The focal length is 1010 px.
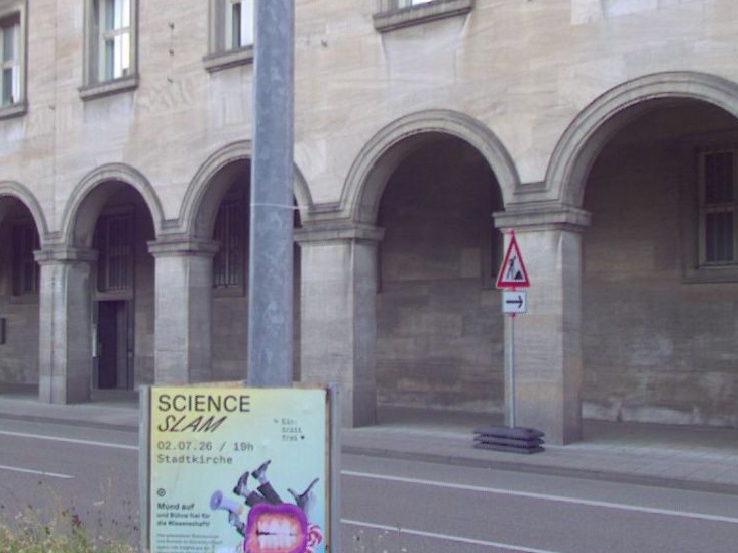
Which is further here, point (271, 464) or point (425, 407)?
point (425, 407)

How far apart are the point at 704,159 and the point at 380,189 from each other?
5318 mm

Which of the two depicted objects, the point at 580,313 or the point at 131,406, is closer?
the point at 580,313

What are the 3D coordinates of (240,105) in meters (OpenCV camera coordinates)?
(-2.37, -3.06, 18.44)

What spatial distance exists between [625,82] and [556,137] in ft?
3.85

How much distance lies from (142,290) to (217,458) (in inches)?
461

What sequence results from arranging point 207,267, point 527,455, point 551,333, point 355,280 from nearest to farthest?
point 527,455
point 551,333
point 355,280
point 207,267

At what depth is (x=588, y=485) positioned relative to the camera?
12.1 metres

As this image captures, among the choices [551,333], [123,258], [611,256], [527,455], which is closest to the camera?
[527,455]

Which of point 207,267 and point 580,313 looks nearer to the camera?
point 580,313

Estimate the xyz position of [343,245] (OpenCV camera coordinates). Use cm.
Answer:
(-46, -49, 1708)

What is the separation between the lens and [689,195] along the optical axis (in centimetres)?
1755

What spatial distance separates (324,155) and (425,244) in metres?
3.70

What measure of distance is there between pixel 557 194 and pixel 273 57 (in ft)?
39.0

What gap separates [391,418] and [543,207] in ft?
17.8

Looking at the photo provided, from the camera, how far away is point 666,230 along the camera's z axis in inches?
698

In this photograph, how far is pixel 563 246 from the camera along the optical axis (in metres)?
15.0

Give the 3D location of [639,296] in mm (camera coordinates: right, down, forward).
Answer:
(4478, 343, 17933)

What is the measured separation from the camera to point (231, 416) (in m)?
19.0

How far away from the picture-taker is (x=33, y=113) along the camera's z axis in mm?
21781

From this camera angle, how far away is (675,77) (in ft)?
46.6

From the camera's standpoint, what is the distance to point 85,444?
15.0m

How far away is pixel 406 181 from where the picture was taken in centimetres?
2053
